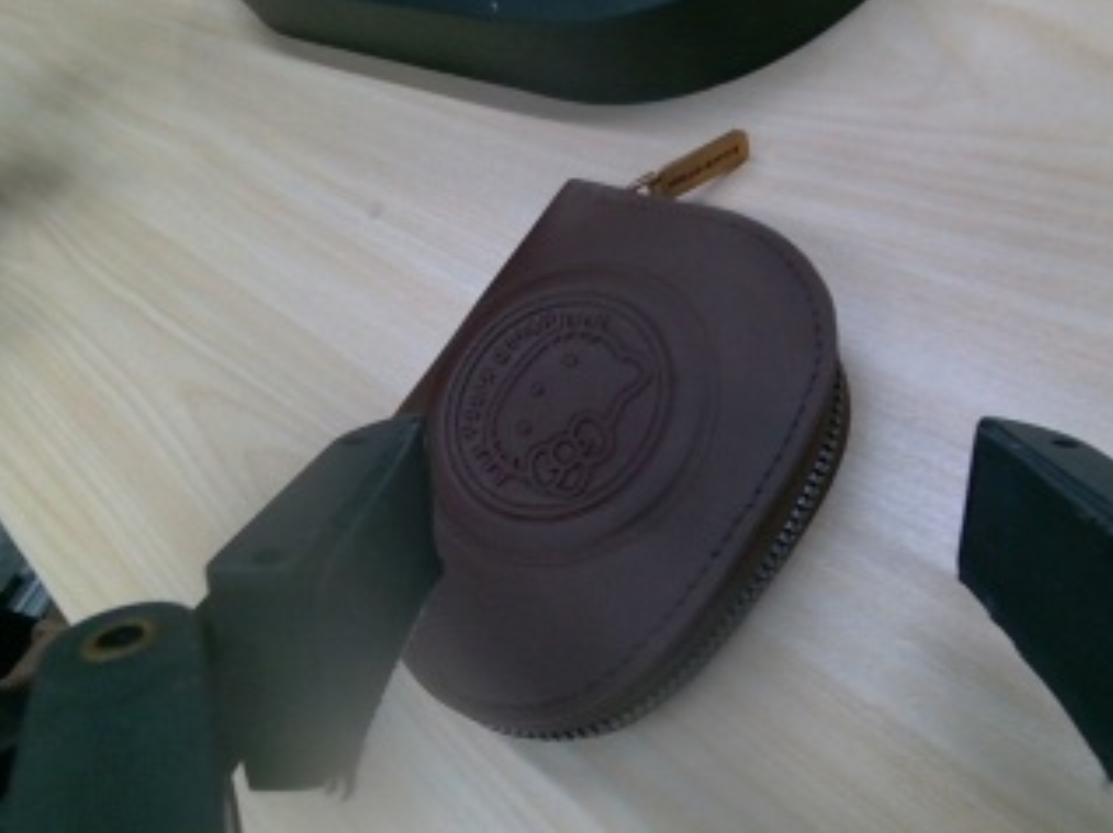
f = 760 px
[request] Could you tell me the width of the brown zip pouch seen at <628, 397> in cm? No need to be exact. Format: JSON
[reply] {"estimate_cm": 11}
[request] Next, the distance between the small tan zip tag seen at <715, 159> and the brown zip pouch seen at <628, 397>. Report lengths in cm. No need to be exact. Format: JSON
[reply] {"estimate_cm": 7}
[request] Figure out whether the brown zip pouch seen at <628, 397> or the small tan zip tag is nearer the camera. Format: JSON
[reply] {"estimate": "brown zip pouch"}
